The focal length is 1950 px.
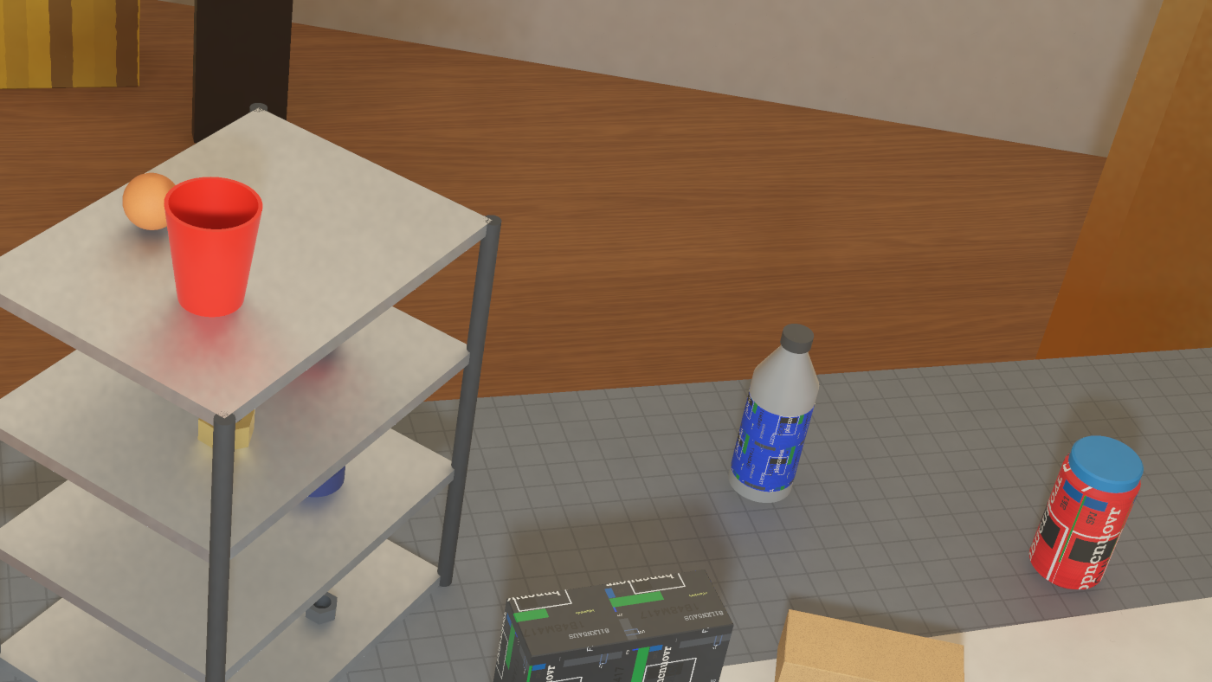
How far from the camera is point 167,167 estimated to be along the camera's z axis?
1535 mm

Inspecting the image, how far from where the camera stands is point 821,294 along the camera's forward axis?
3.657 m

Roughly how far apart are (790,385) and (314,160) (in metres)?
0.532

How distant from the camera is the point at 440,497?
1.874 metres

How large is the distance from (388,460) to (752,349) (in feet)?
6.091

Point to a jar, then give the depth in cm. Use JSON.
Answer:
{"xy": [1086, 512], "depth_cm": 183.7}

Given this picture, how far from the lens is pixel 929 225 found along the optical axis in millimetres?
3903

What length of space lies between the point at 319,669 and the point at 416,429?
34.5cm

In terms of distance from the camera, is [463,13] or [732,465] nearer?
[732,465]

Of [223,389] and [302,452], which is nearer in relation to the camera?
[223,389]

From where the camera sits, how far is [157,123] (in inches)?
149.04

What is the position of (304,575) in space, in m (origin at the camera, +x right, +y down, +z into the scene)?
(-0.242, 0.189, 1.568)

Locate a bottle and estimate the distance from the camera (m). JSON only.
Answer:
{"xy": [776, 420], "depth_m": 1.872}

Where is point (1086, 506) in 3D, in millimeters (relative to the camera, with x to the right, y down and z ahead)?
(452, 156, 1833)

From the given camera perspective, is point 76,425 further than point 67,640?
No

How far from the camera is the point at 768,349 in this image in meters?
3.498

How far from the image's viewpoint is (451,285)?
3.510 metres

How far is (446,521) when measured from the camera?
68.25 inches

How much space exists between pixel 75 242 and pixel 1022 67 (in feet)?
9.829
